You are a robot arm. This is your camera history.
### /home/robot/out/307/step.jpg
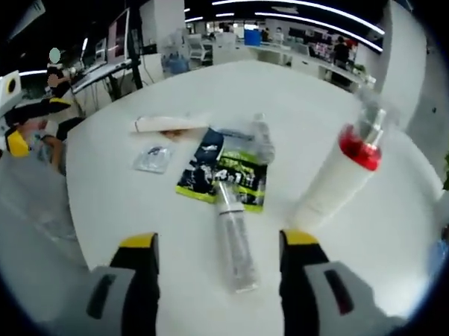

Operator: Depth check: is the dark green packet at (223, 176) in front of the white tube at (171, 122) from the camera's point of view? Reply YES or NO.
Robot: YES
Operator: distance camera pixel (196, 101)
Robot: 38.5 centimeters
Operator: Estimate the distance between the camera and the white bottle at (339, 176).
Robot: 9.2 centimeters
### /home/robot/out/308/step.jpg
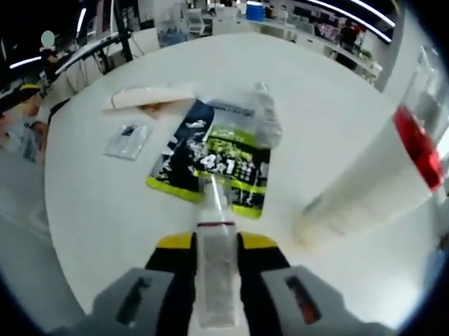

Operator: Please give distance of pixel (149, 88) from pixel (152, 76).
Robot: 13.7 centimeters
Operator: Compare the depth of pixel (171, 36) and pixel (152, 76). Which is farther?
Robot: pixel (171, 36)
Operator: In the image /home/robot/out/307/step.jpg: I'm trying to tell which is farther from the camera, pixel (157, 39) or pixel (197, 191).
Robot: pixel (157, 39)
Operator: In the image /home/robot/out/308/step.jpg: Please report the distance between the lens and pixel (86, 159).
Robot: 16.2 centimeters
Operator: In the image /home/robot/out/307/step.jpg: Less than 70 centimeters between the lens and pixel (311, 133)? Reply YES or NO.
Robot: YES
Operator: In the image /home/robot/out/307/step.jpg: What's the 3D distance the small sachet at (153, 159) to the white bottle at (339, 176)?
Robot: 25.2 centimeters
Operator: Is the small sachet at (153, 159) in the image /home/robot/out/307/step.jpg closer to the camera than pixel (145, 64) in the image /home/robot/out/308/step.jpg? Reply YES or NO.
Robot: YES
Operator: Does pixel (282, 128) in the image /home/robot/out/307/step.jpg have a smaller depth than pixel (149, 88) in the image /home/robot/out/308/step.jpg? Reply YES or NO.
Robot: NO
